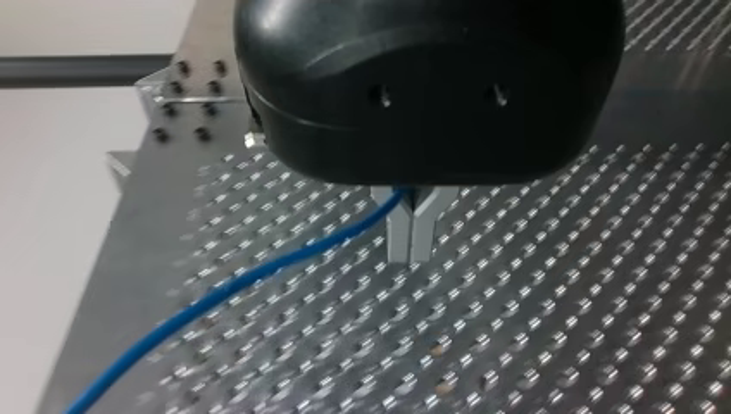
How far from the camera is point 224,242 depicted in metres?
0.313

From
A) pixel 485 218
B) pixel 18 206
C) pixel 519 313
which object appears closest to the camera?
pixel 519 313

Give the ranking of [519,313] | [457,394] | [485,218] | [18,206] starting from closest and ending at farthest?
[457,394]
[519,313]
[485,218]
[18,206]

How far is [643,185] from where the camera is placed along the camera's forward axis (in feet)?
1.162

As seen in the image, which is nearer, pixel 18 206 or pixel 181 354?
pixel 181 354

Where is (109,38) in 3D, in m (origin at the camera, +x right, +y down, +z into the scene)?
(-0.254, -0.179, 0.510)

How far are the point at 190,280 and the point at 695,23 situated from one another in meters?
0.523

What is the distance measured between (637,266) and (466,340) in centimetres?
11.7

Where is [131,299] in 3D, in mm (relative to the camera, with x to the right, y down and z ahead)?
(-130, 41, 285)

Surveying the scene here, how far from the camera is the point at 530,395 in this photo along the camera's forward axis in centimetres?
25.2

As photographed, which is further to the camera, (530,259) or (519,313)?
(530,259)

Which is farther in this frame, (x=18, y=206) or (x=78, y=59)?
(x=78, y=59)

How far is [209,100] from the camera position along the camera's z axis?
16.15 inches

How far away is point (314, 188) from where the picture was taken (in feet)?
1.135

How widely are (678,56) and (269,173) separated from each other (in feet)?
1.245

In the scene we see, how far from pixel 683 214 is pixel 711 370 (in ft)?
0.365

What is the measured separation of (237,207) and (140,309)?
0.281ft

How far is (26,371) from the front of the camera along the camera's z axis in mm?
265

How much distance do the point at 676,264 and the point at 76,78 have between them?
1.701 feet

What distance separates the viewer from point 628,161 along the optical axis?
14.57 inches

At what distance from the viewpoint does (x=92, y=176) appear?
377 mm

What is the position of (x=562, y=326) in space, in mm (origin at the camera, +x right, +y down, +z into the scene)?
(101, 55, 278)

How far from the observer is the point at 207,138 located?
378mm
